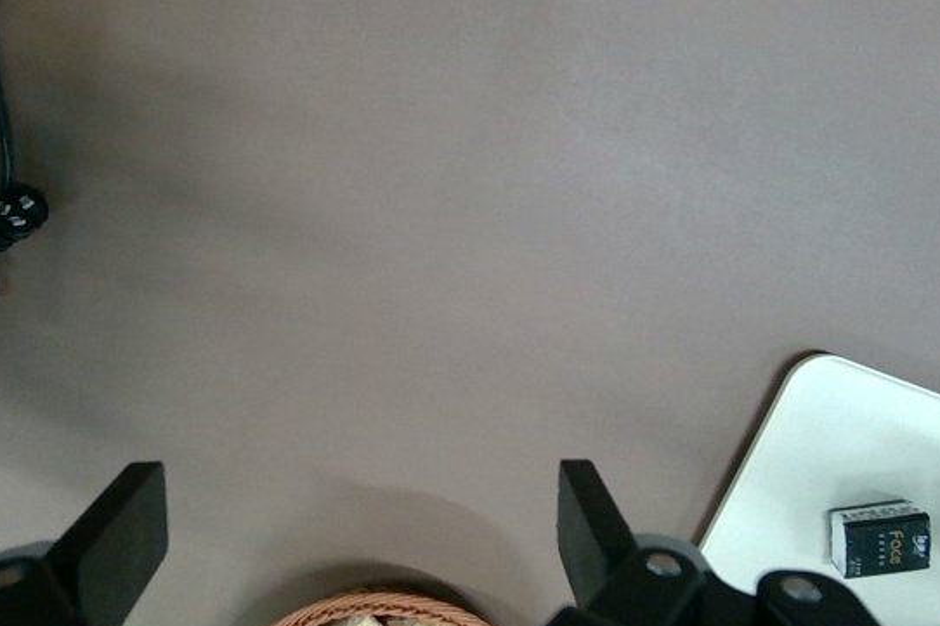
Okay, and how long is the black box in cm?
7.6 centimetres
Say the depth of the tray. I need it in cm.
54.0 centimetres
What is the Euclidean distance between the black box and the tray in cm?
8.2 centimetres
